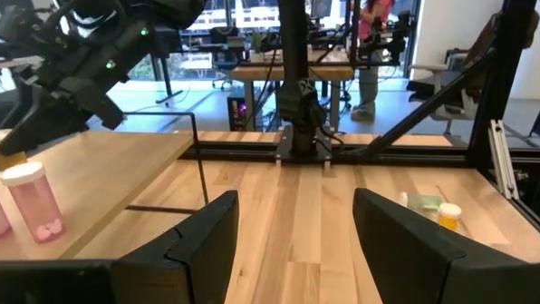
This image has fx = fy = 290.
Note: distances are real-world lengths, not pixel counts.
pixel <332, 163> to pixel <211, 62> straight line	3.91 metres
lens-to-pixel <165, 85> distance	4.58 metres
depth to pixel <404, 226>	0.07 metres
